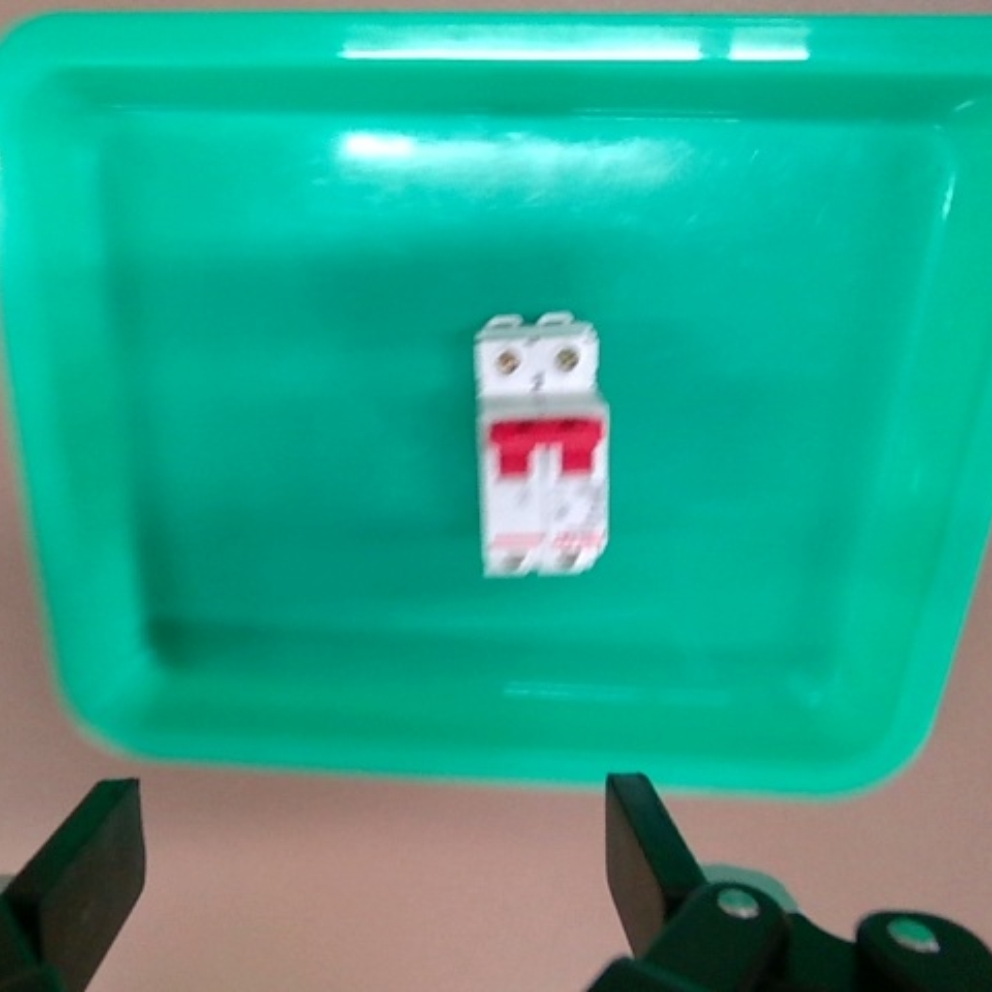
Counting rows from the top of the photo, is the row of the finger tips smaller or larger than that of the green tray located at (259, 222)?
larger
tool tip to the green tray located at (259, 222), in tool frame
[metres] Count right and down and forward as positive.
[-0.045, -0.141, +0.125]
